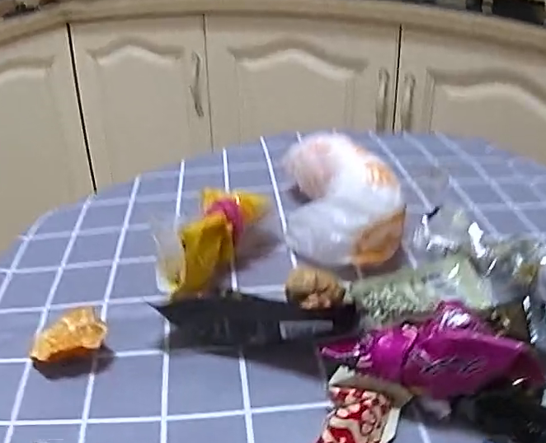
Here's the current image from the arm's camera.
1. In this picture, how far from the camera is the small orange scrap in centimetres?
21.4 cm
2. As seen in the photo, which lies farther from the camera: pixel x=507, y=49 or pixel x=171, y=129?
pixel x=171, y=129
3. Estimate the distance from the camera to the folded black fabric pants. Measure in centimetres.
I can't tell, because I don't see any folded black fabric pants.
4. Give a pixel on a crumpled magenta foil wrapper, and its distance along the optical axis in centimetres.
x=431, y=359, 17.3 cm
